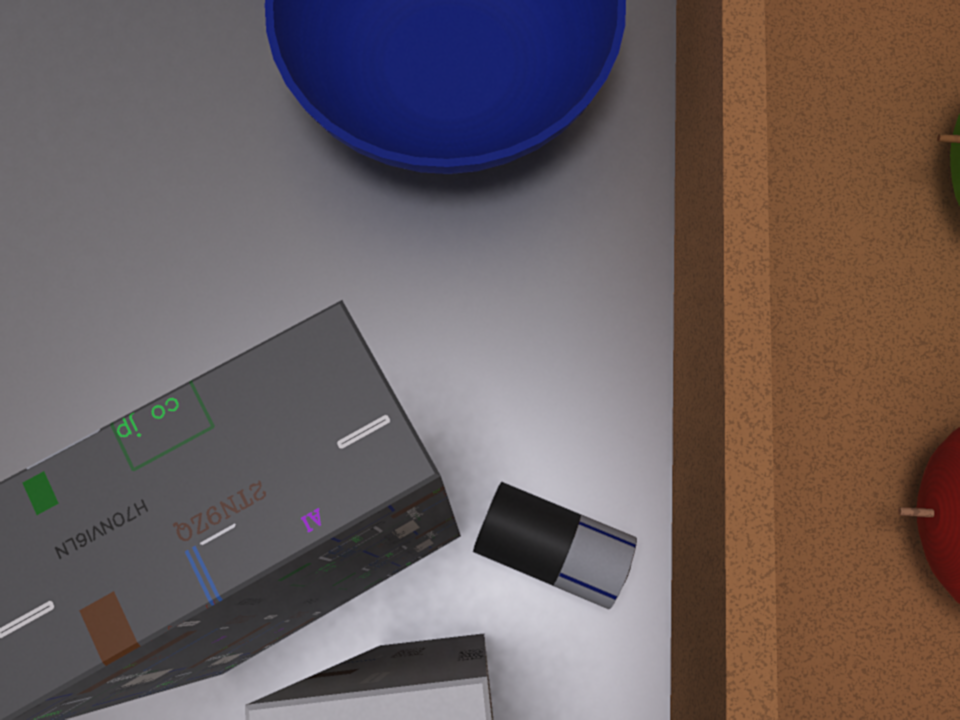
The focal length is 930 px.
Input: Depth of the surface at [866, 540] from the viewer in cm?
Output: 32.5 cm
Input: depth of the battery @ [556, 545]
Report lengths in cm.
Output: 30.3 cm
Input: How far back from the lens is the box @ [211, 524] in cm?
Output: 16.5 cm
